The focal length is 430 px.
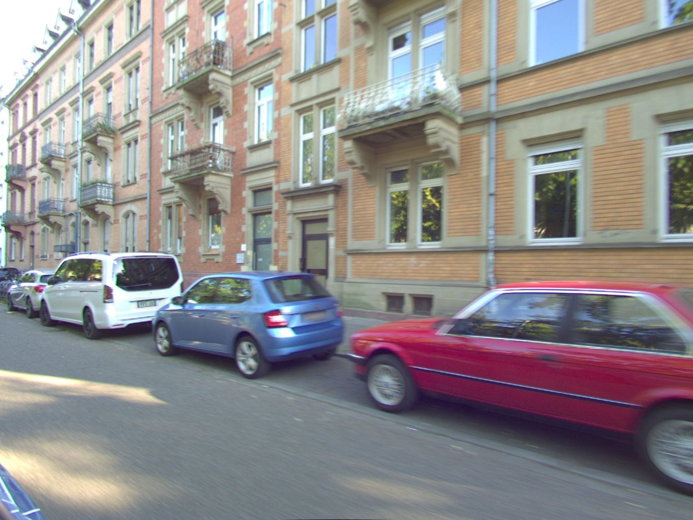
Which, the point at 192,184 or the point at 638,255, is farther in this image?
the point at 192,184

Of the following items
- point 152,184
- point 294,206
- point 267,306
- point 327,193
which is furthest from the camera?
point 152,184

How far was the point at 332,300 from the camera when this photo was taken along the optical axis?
6.46 m

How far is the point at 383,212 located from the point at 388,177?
922mm

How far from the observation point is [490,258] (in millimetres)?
9286

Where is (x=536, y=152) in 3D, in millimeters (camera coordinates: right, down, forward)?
(3954, -2177, 9057)

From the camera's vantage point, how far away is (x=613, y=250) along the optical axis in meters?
7.93

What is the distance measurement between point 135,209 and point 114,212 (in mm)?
2441

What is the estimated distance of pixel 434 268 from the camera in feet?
33.4

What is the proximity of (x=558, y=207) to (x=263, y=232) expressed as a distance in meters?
9.38

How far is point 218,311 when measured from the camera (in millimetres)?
6416

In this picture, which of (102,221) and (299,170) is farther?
(102,221)

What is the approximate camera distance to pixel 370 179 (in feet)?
37.3

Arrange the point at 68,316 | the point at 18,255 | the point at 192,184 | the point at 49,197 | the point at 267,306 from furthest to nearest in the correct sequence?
the point at 18,255
the point at 49,197
the point at 192,184
the point at 68,316
the point at 267,306

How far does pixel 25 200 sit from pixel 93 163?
48.4ft

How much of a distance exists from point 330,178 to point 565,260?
686 centimetres

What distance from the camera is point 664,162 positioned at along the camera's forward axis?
7.66m

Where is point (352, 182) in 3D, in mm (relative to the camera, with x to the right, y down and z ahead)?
(160, -2060, 11850)

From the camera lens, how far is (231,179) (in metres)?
15.9

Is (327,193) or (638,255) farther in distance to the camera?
(327,193)

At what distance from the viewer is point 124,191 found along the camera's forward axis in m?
22.2

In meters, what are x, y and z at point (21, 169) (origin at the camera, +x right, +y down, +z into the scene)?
(-26.48, -7.17, 34.72)

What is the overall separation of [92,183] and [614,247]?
23.8m
